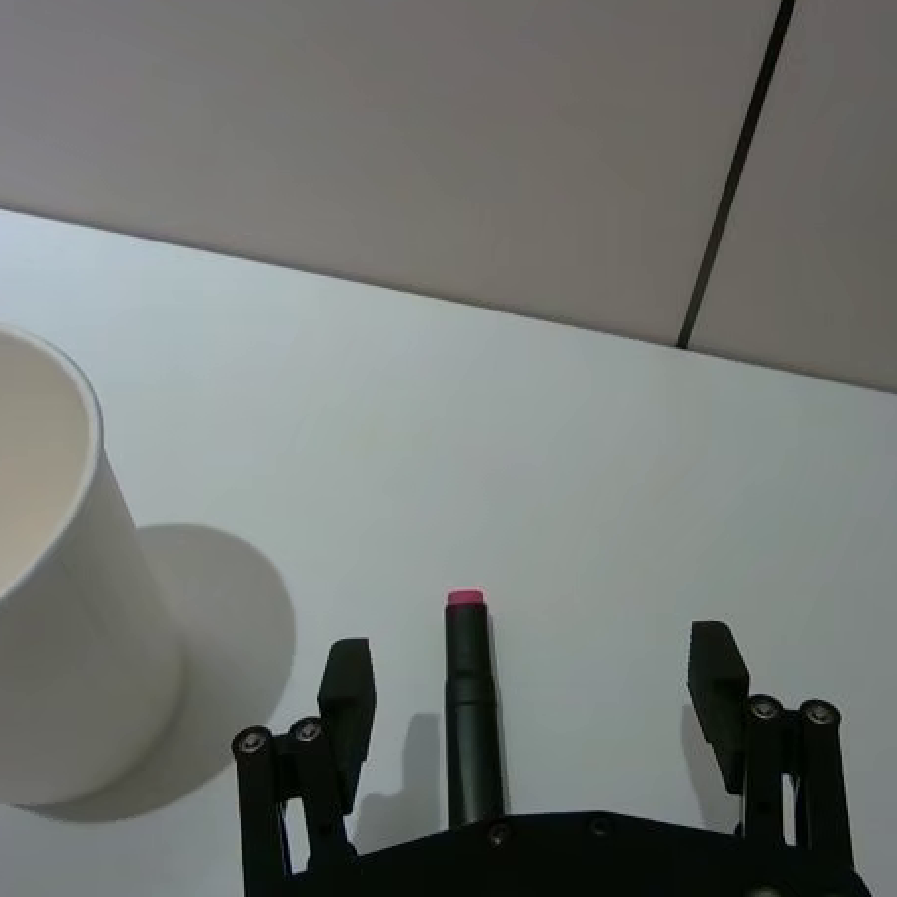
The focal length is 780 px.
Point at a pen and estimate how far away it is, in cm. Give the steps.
Location: (470, 710)
Endpoints: (444, 709), (497, 706)
Size in the image = sqrt((497 - 444)^2 + (709 - 706)^2) = 53 px
Physical size ≈ 1.5 cm
Distance = focal length * physical size / size in the image = 780 * 1.5 / 53 = 22.1 cm
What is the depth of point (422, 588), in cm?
26.8
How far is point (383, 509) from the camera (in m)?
0.286
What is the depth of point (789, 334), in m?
0.318
